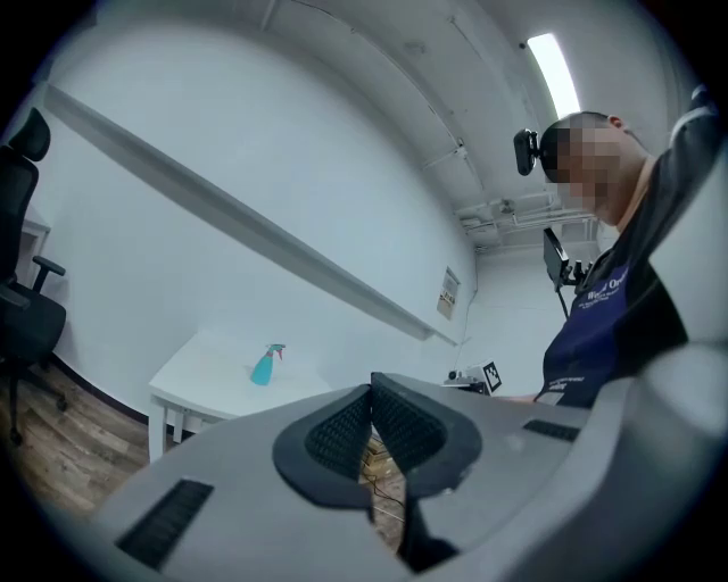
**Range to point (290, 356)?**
103.2 centimeters

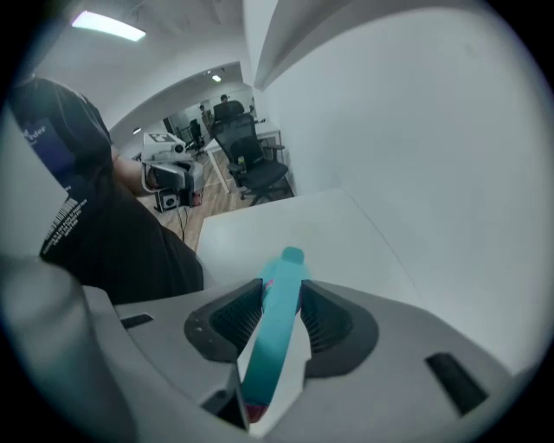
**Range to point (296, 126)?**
88.4 centimeters

